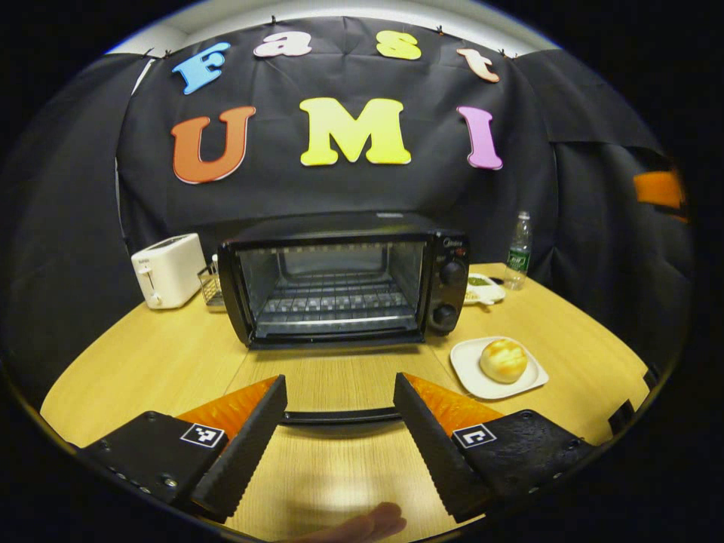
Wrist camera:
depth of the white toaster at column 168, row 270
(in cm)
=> 39.4 cm
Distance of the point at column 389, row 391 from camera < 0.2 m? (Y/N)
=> N
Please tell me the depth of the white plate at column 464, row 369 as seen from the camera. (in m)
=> 0.286 m
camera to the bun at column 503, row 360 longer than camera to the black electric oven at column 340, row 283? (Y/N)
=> N
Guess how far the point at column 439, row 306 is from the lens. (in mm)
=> 319 mm
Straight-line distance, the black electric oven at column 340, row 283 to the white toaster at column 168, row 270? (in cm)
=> 38.2 cm
